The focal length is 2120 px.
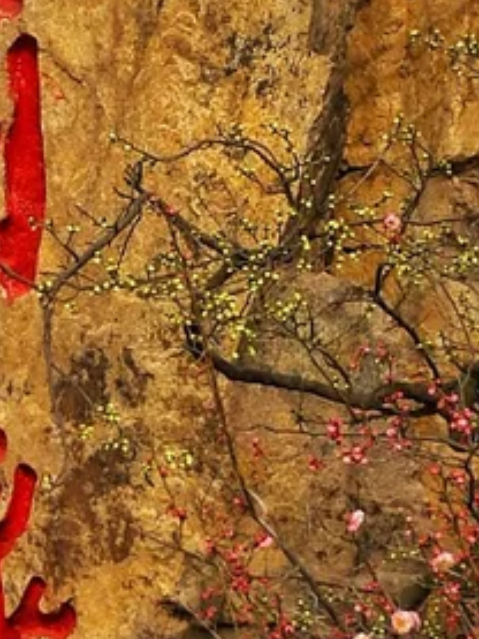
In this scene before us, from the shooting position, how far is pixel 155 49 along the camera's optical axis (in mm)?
5679

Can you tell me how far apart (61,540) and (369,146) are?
1624 mm

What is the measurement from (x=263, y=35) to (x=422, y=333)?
1.01 metres

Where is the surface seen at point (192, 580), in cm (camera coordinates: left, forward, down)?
(12, 546, 67)

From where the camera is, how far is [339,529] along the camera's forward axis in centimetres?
559

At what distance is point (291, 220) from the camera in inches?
218

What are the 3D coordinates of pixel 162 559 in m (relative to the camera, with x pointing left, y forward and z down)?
(0.20, 5.48, 0.62)

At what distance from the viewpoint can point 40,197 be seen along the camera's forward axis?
5.80m

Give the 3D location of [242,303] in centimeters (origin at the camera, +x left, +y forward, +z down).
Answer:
(-1, 550, -4)

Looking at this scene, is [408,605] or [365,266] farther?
[365,266]

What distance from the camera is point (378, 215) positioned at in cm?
611

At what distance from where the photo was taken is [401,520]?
5.62m

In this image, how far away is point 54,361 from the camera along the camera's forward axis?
18.7 ft

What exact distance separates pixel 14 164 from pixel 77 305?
0.45 metres

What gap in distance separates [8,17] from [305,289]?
113cm

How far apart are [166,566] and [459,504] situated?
769 millimetres

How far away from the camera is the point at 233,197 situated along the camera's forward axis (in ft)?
18.4

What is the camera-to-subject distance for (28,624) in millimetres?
5644

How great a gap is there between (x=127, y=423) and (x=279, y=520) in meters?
0.48
